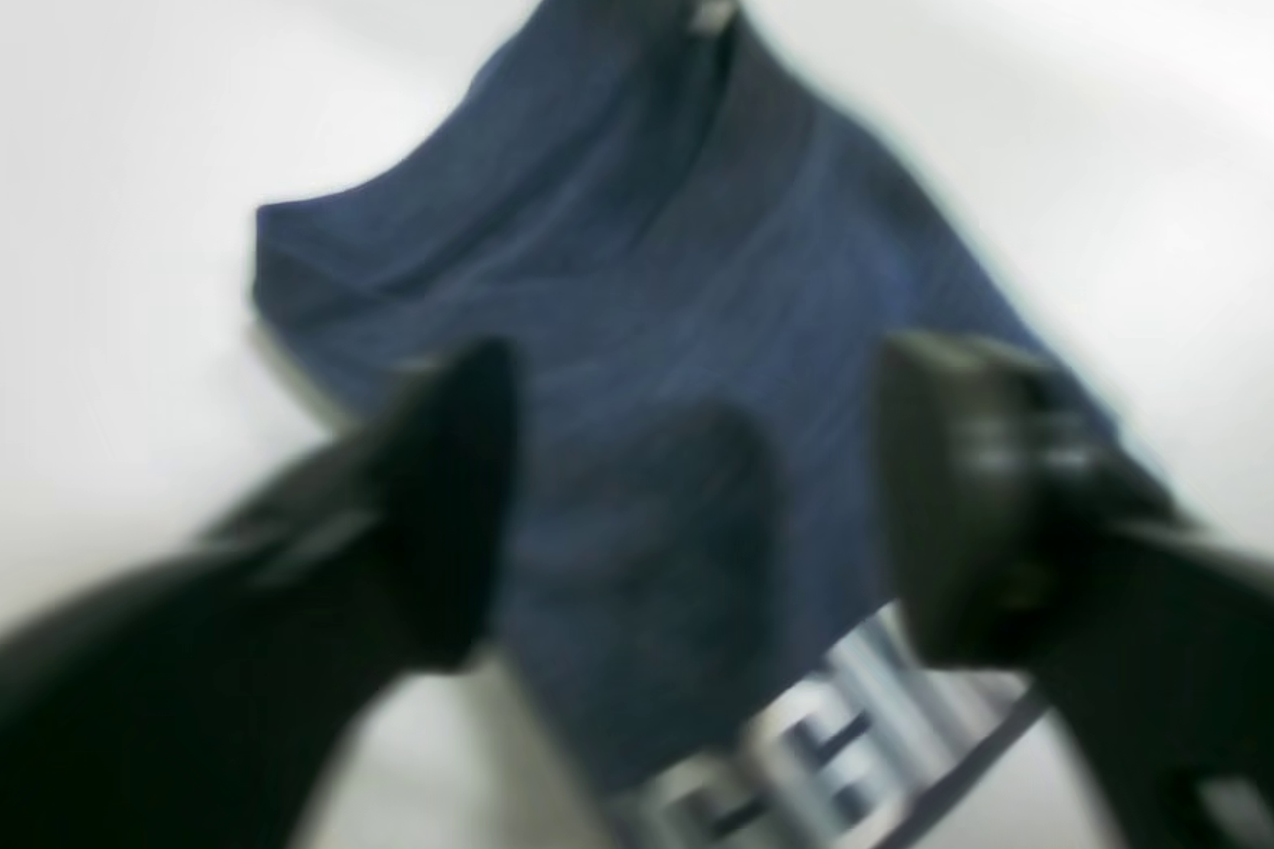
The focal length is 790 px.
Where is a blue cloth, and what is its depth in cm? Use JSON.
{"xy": [647, 212], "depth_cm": 21.7}
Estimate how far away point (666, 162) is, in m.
0.218
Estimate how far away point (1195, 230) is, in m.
0.212
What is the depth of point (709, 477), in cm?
20.0
